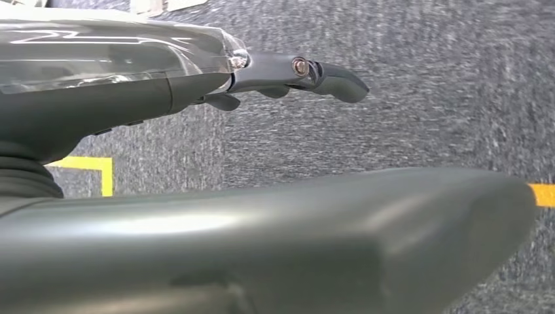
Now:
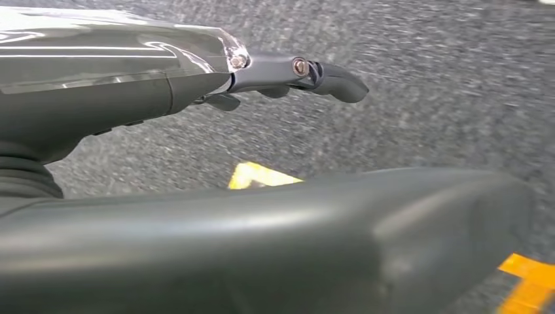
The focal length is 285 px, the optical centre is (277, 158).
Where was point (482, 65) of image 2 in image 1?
[522, 86]
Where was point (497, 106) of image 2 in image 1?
[536, 131]
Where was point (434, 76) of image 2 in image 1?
[466, 95]
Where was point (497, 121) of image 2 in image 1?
[534, 148]
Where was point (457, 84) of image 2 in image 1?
[492, 104]
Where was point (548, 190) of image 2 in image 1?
out of view
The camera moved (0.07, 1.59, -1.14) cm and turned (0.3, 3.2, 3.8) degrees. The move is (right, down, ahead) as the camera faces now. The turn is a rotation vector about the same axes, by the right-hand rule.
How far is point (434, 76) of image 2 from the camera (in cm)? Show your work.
Same point in image 1: (466, 95)
Lens distortion: small
Without the rotation = (466, 95) rotated by (-0.3, -3.2, -3.8) degrees = (439, 87)
Parallax in y = 87 - 76 = 11 px
Pixels from centre = 87 - 158 = -71 px
Depth = (focal length × move down - pixels from centre × move ahead) / parallax = (285 × 1.59 - (-71) × (-1.14)) / 11 = (453.15 - 80.94) / 11 = 372.21 / 11 = 33.8 cm
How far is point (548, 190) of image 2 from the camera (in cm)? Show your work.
Same point in image 1: out of view, so can't triangulate
Estimated depth ≈ 29.7 cm
